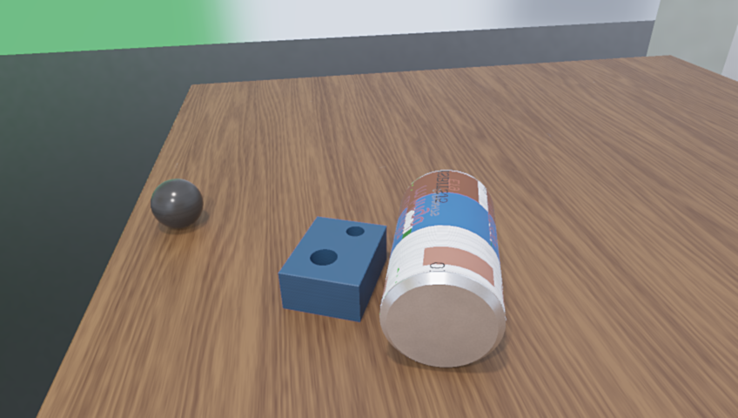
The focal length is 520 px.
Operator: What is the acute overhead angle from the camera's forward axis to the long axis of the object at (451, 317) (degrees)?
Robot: 9 deg
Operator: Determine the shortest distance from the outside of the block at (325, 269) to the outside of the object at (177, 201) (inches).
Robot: 4.0 in
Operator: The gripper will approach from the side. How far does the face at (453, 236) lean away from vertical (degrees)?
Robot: 84 deg
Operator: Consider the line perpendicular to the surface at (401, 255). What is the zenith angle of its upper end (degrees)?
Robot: 47 deg
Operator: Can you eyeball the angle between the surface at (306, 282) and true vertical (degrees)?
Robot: 1 deg
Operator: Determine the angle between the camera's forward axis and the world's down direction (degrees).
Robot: 59 deg
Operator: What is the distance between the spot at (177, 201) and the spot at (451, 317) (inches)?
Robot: 9.3 in
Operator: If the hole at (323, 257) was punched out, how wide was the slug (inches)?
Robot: 0.7 in
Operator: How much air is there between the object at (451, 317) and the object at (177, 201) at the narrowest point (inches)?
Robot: 6.3 in
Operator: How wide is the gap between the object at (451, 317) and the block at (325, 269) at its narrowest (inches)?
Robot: 0.3 in
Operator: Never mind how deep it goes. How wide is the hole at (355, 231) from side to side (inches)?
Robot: 0.5 in
